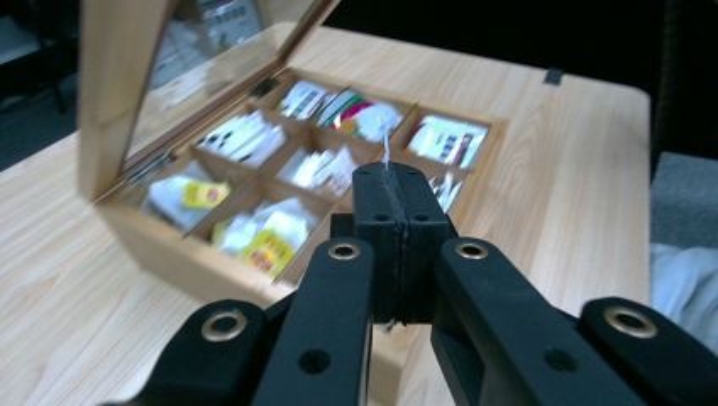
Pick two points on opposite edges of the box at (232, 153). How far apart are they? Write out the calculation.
Real size ≈ 27.1 cm
Endpoints: (80, 153), (495, 153)
Apparent size = 495 - 80 = 415 px
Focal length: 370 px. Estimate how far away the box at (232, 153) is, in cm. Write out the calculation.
Depth = focal length * real size / apparent size = 370 * 27.1 / 415 = 24.2 cm
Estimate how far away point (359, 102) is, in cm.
33.6
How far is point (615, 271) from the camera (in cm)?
29.0
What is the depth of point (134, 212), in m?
0.24
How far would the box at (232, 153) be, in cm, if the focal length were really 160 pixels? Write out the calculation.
Depth = focal length * real size / apparent size = 160 * 27.1 / 415 = 10.4 cm
